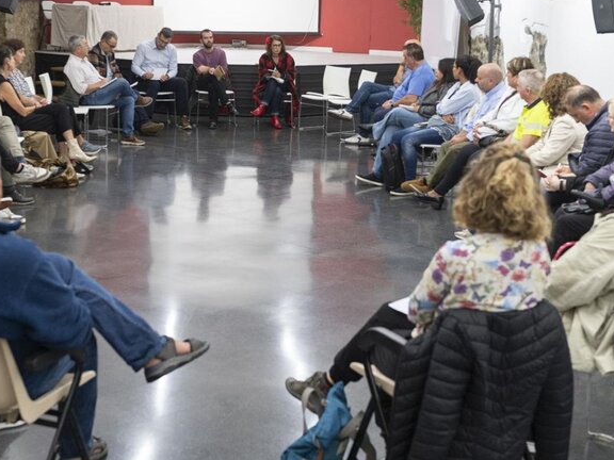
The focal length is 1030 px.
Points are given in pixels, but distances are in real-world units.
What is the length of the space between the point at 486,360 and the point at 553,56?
24.7 ft

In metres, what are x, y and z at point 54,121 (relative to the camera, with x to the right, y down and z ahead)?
(-2.29, -0.98, 9.24)

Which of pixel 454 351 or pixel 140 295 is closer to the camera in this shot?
pixel 454 351

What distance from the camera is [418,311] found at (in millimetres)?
3285

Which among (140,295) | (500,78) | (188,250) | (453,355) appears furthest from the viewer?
(500,78)

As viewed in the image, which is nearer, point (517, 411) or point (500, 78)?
point (517, 411)

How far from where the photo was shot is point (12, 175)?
820 cm

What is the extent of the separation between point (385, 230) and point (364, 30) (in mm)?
11383

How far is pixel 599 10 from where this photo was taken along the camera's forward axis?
8.04m

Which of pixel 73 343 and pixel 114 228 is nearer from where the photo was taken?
pixel 73 343

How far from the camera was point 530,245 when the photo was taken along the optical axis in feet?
10.3

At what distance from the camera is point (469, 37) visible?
1373cm

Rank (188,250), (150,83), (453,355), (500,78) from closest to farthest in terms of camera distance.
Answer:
1. (453,355)
2. (188,250)
3. (500,78)
4. (150,83)

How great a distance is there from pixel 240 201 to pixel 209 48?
534 centimetres

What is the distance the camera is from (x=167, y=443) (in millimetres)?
3919

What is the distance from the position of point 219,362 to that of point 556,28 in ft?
21.1

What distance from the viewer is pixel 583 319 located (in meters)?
3.69

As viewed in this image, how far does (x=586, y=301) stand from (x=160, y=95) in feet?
32.1

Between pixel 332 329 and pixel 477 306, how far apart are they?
2.30 m

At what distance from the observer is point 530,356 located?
3086 millimetres

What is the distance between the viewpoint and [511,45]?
37.9 feet

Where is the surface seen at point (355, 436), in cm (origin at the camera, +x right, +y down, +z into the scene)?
(16, 68, 342)

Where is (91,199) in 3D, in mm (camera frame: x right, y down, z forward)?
(-1764, -248, 8353)
